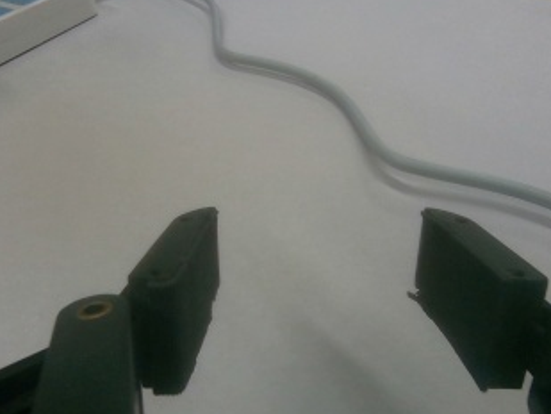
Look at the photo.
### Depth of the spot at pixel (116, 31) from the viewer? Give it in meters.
Around 0.327 m

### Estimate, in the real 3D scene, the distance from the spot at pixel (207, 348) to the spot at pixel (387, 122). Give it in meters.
Around 0.163 m

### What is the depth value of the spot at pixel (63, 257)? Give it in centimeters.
Around 18.0 cm

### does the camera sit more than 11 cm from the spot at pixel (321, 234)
Yes

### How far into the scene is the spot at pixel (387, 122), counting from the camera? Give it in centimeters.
Around 23.1 cm

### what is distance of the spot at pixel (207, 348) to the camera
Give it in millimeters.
Around 149 mm

